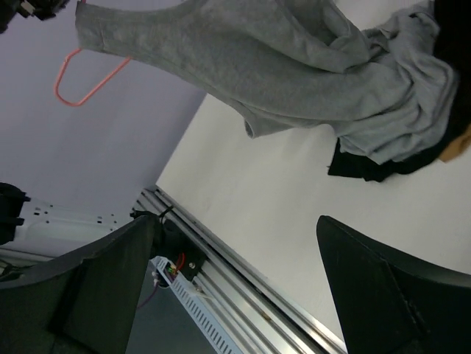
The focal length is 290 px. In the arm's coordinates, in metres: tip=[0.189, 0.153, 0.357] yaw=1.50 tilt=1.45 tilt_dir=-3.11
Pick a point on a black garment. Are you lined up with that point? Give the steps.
Black garment: at (452, 48)
Spot straight below the gripper: (403, 298)
Offset right in the picture ≈ 0.163 m
Offset up in the picture ≈ 0.292 m
Picture right, in the arm's axes = (cos(yaw), sin(yaw)) = (cos(1.50), sin(1.50)) = (0.071, 0.997)
Picture up, in the arm's axes = (-sin(yaw), cos(yaw)) = (-0.997, 0.071)
Move = offset right × picture right + offset up × picture up = 0.163 × (0.071, 0.997) + 0.292 × (-0.997, 0.071) = (-0.280, 0.183) m
New position = tip + move = (0.189, 0.153) + (-0.280, 0.183) = (-0.091, 0.336) m
Distance to move = √((-0.280)² + 0.183²) = 0.334 m
Lined up (within 0.02 m)? 0.334 ≥ 0.02, so no
